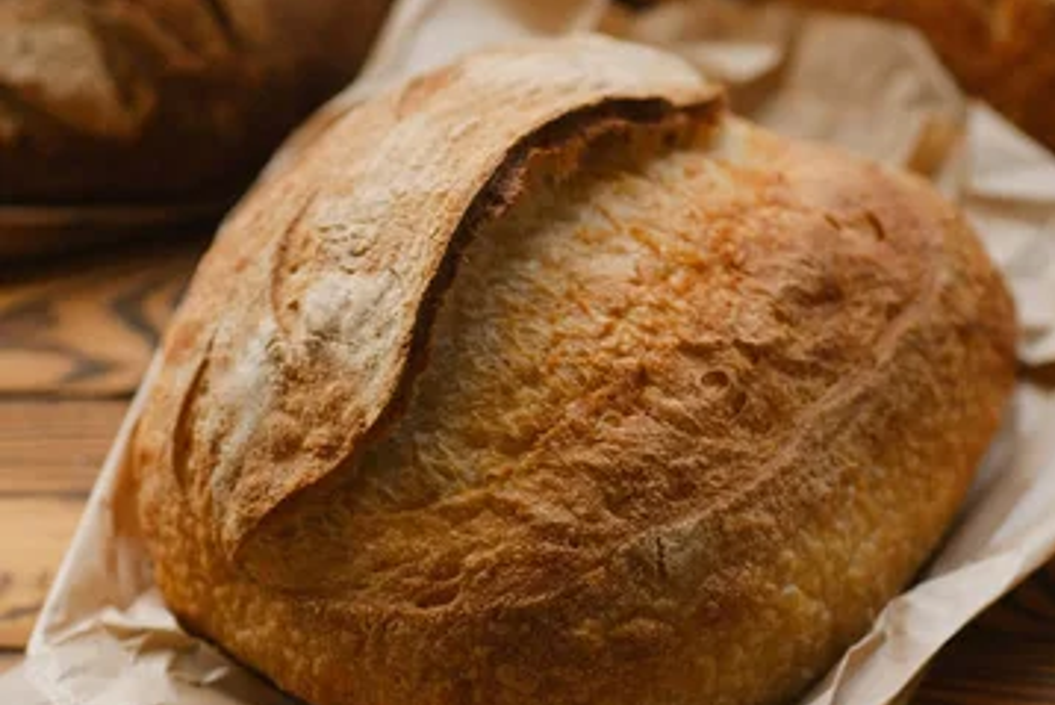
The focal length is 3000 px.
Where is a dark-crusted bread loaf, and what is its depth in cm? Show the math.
Pixel: (564, 417)
Edge pixels: (139, 511), (1006, 317)
Span in the image = √((1006 - 139)² + (511 - 317)²) = 888 px
Real span ≈ 20.5 cm
Distance from the camera = focal length · real span / span in the image = 3000 · 20.5 / 888 = 69.3 cm
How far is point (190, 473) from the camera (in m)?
0.704
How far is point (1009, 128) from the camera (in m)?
0.838
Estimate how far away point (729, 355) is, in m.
0.697
